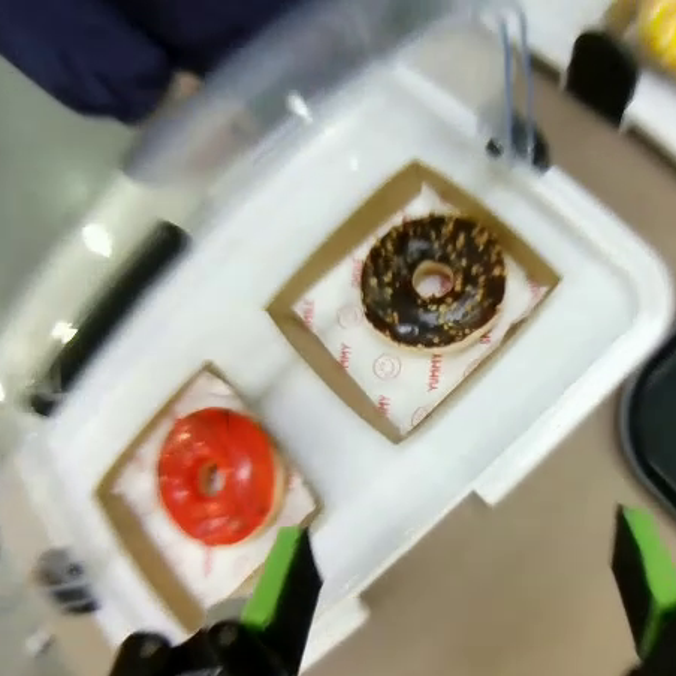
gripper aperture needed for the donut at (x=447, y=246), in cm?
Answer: Looks like 9.0 cm.
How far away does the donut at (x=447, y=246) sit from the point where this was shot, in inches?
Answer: I'd say 13.0 in.
